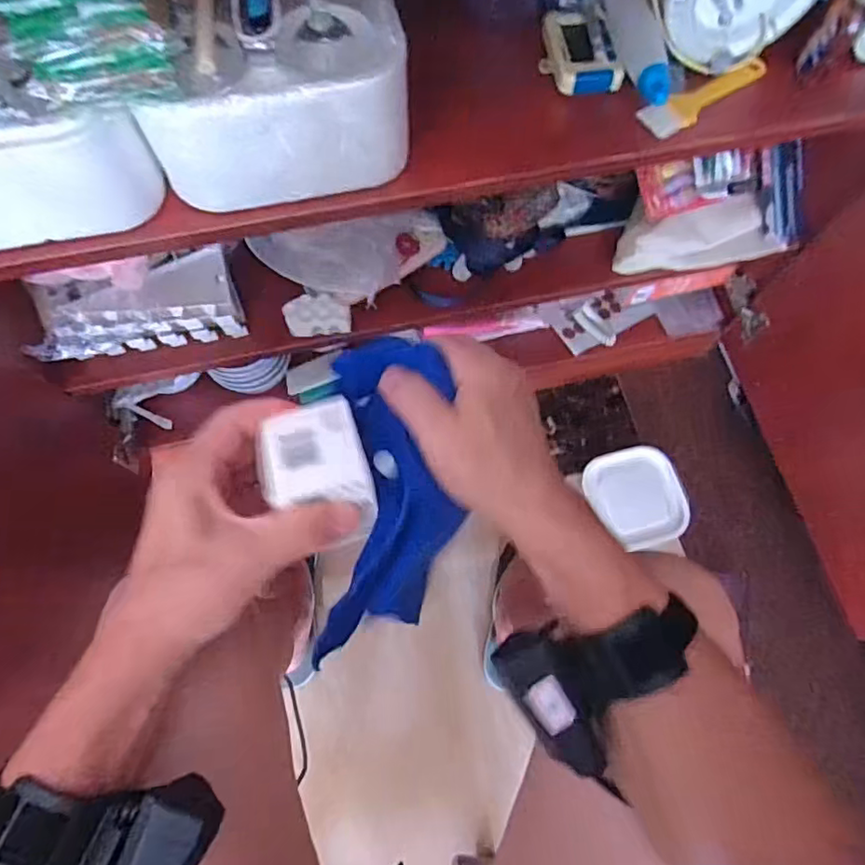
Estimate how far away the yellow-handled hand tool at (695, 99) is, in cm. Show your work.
Edge pixels: (643, 126), (766, 72)
Physical size parallel to the image plane ≈ 11.6 cm
Size in pixels = √((766 − 643)² + (126 − 72)²) = 134 px
Focal length ≈ 590 px
Depth = focal length × physical size / size in pixels = 590 × 11.6 / 134 = 51.1 cm
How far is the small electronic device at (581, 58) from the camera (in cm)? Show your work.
Edge pixels: (580, 12), (580, 95)
Physical size parallel to the image plane ≈ 7.2 cm
Size in pixels = 95 − 12 = 83 px
Depth = focal length × physical size / size in pixels = 590 × 7.2 / 83 = 51.2 cm
